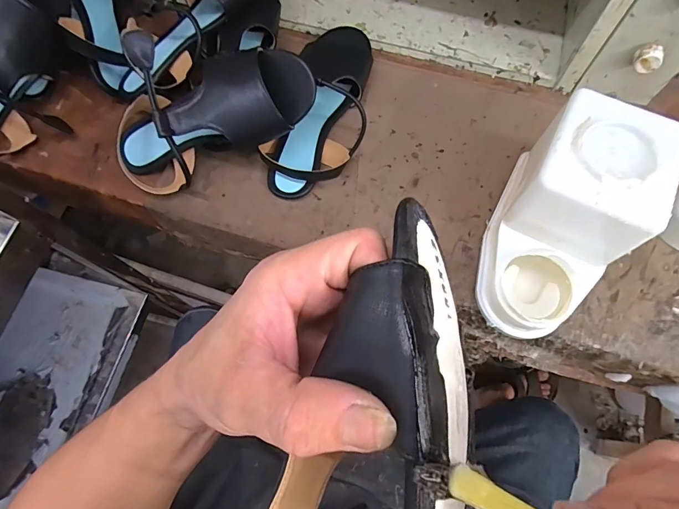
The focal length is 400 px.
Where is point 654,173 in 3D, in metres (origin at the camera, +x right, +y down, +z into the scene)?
(0.248, -0.064, 0.313)

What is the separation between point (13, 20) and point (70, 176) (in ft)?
0.53

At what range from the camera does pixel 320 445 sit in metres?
0.12

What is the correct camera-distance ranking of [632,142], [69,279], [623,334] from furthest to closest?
[69,279] > [623,334] > [632,142]

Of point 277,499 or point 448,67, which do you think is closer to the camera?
point 277,499

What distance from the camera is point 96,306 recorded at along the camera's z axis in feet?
2.14

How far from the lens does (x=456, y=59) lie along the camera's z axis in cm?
50.2

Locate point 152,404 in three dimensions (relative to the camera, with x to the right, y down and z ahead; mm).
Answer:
(-91, 73, 195)

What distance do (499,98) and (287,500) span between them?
1.603 feet

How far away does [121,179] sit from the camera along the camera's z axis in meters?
0.45

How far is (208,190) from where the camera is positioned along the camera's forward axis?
0.45 meters

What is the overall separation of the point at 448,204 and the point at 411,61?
8.14 inches

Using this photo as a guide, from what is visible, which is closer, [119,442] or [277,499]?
[277,499]

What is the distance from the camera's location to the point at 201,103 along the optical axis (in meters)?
0.39

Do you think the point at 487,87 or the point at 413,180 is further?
the point at 487,87

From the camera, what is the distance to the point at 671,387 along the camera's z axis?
39.6cm

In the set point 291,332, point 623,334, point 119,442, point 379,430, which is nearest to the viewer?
point 379,430

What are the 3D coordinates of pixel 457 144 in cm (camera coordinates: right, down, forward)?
(13.8, -12.8, 46.5)

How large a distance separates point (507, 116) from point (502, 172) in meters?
0.08

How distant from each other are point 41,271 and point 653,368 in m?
0.81

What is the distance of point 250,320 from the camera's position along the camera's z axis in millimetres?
151

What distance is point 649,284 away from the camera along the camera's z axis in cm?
39.8

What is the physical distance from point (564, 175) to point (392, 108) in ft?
0.76
